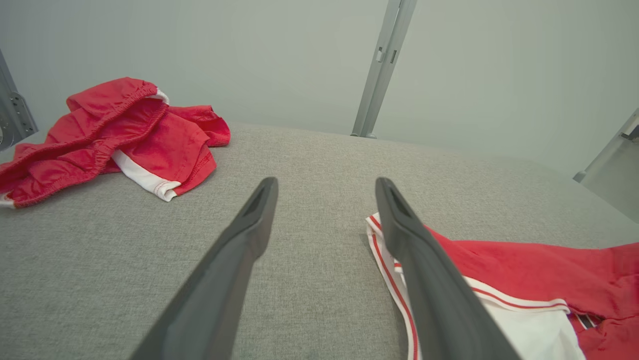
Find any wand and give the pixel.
No wand in view, so I can't say.

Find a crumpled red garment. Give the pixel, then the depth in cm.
(120, 130), 27 centimeters

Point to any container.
I don't see the container anywhere in the frame.

